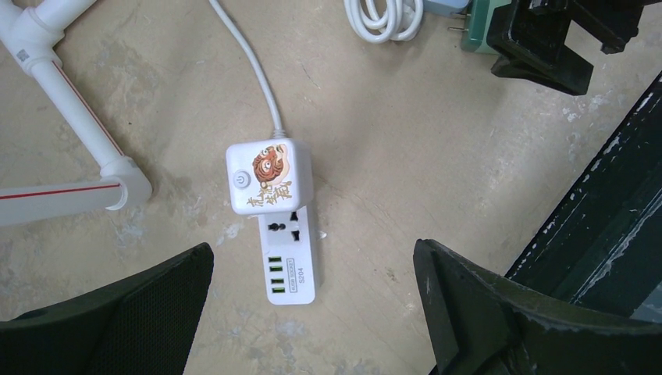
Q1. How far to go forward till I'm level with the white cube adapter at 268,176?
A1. about 97 millimeters

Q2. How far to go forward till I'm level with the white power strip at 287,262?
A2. about 84 millimeters

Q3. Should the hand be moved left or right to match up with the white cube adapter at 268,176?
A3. left

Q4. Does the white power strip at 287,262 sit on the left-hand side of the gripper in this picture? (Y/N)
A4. Y

